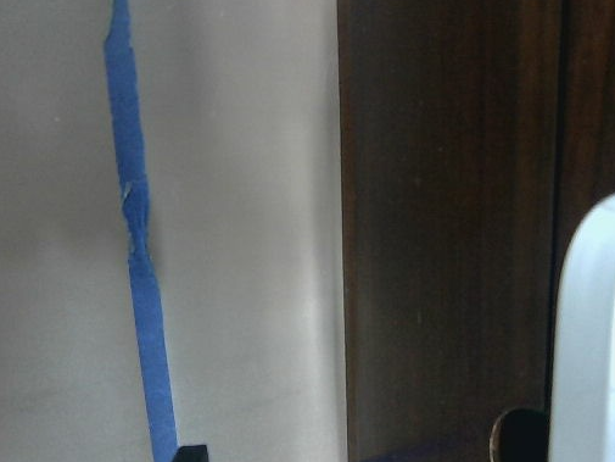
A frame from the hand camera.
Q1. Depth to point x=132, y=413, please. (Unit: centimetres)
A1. 21.9

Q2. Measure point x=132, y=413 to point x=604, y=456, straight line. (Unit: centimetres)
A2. 16.7

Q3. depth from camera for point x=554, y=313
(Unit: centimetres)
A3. 14.9

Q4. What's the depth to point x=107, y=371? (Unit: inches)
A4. 8.4

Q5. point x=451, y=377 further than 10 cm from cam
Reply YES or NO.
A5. YES

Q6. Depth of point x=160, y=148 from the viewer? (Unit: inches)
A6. 8.3

